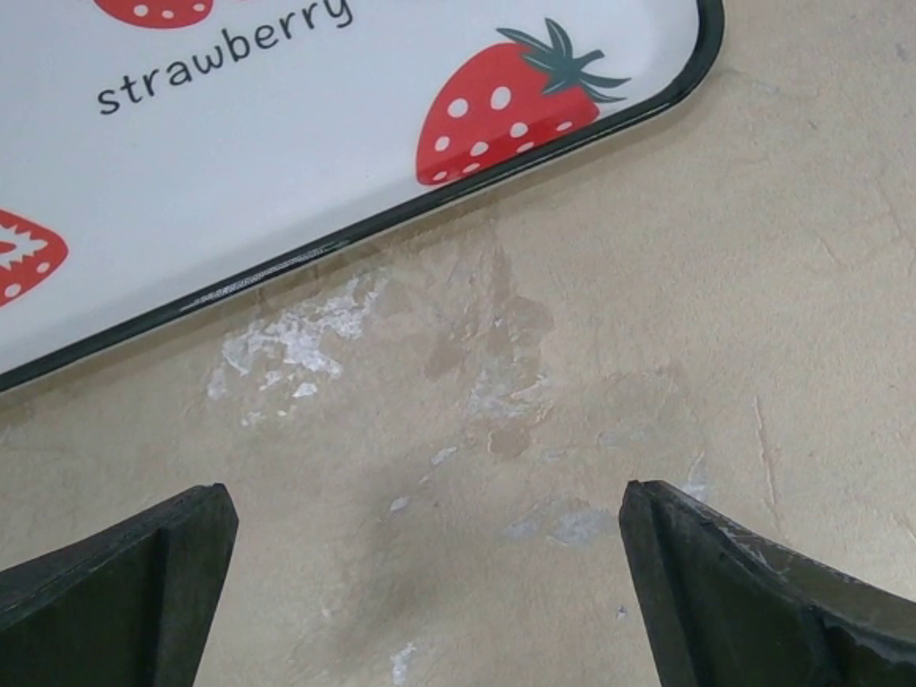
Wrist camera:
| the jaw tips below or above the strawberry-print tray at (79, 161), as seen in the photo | below |
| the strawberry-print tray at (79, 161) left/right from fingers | left 14 centimeters |
